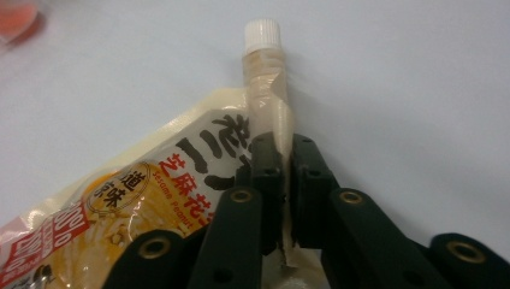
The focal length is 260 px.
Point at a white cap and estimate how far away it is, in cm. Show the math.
Position in the image: (262, 31)
Opposite edges: (245, 38), (279, 32)
Size in pixels = √((279 − 245)² + (38 − 32)²) = 35 px
Real size ≈ 1.5 cm
Distance = focal length × real size / size in pixels = 260 × 1.5 / 35 = 11.1 cm
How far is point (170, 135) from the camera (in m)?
0.123
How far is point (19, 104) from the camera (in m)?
0.139
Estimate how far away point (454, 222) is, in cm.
9.9
